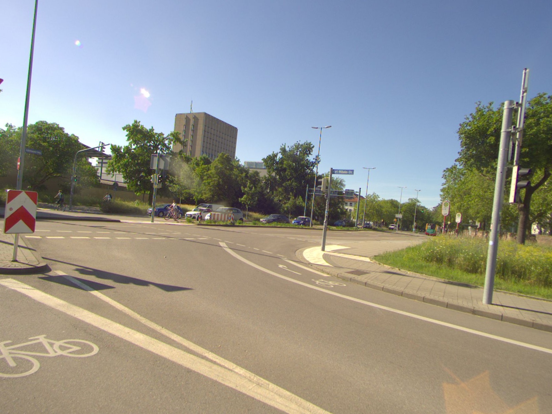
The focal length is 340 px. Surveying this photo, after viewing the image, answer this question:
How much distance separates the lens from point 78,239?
10281mm

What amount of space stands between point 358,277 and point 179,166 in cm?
4152

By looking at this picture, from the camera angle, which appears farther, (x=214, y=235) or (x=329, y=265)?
(x=214, y=235)

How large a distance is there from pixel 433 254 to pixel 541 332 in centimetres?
585

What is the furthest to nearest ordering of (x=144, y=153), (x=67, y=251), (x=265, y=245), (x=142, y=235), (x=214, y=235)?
(x=144, y=153), (x=214, y=235), (x=265, y=245), (x=142, y=235), (x=67, y=251)

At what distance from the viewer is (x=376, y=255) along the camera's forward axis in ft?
48.5

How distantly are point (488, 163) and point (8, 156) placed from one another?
133 feet

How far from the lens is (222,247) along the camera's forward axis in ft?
41.7

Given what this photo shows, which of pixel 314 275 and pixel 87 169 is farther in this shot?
pixel 87 169

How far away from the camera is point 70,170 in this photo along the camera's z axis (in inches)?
1333

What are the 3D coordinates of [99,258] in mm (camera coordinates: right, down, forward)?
(-4252, 1188, 7976)

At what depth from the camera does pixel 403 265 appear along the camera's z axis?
40.2 feet

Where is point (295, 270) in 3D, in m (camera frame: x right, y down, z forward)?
(0.58, 1.85, 10.28)

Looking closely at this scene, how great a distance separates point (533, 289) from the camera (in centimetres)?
991

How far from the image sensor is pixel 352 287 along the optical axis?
8746mm

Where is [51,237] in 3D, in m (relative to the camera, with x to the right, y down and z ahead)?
(-6.78, 0.88, 9.93)

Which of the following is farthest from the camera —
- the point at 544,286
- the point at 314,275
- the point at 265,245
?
the point at 265,245

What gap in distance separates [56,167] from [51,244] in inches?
1117

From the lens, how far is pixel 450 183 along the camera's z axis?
207 feet

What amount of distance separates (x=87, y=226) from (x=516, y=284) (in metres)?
16.4

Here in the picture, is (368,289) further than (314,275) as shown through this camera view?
No

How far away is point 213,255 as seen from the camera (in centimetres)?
1082

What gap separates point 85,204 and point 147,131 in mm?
13576
